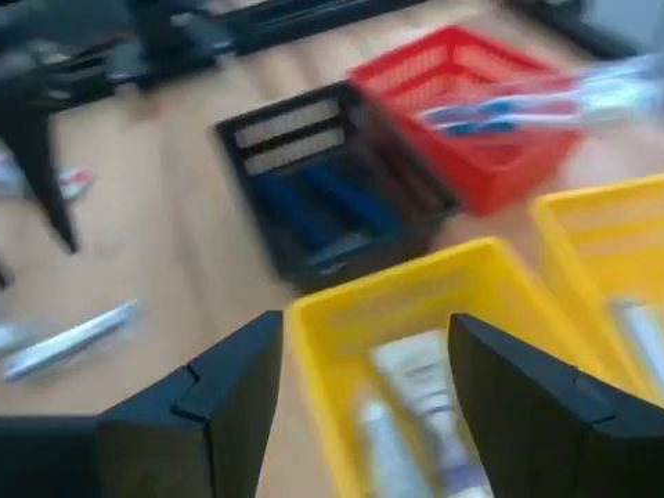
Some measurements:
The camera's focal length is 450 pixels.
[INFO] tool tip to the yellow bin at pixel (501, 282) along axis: 4 in
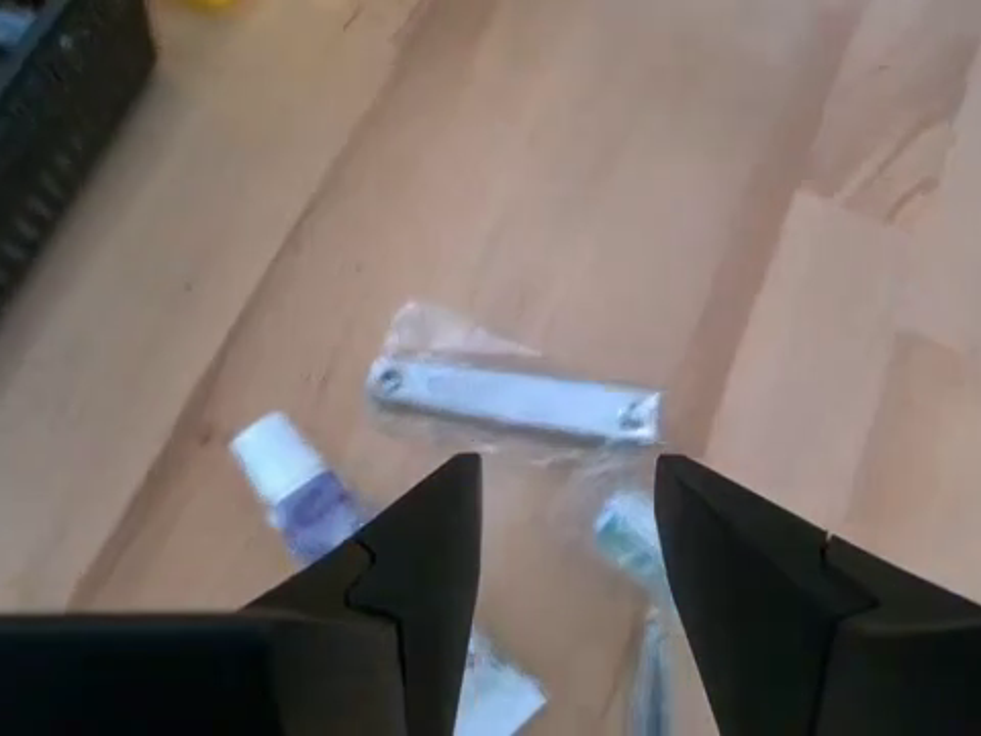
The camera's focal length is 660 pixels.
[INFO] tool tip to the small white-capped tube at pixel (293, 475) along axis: 2 in
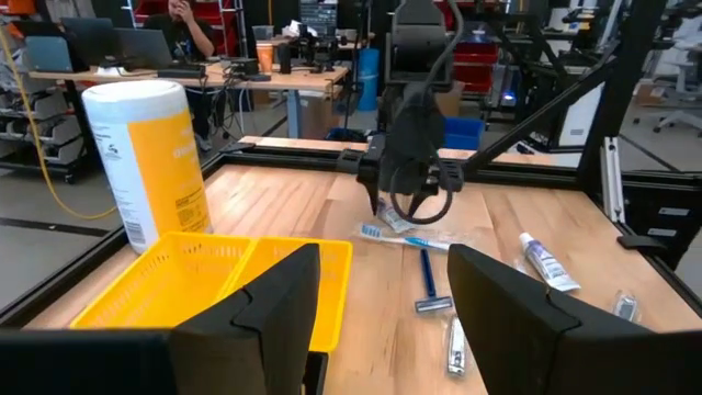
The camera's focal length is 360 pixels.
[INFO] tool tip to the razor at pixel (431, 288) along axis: 10 in
